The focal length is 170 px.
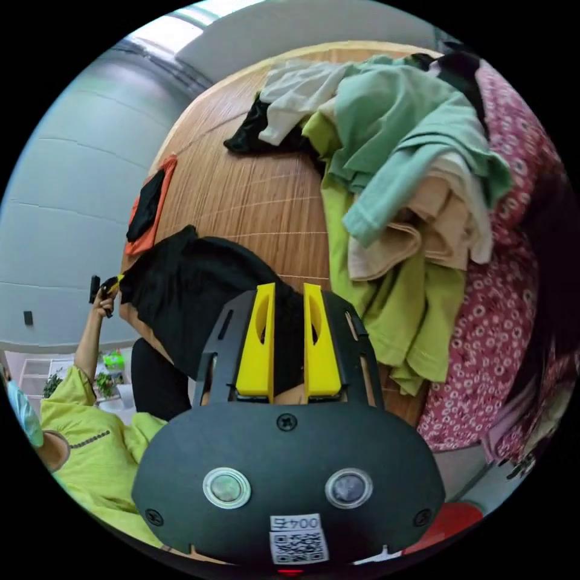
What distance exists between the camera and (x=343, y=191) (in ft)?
0.535

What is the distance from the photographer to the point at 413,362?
132 millimetres

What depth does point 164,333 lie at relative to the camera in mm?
337

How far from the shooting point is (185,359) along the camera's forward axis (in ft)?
0.968

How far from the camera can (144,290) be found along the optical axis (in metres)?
0.408
